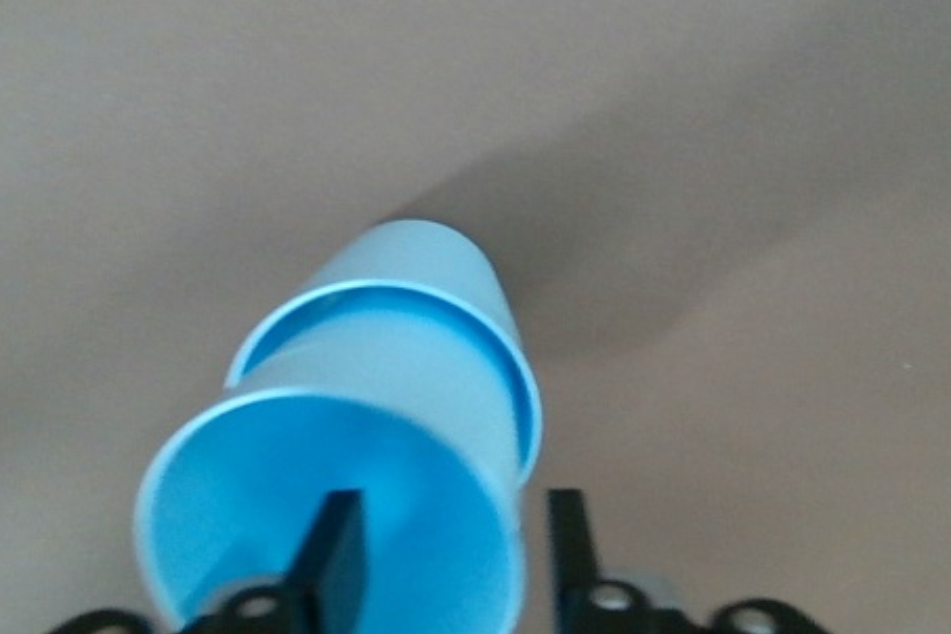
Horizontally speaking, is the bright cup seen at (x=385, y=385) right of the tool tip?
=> No.
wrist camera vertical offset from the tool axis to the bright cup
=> 35 millimeters up.
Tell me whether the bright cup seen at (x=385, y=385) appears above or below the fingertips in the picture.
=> Above.
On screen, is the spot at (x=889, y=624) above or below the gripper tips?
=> Below.
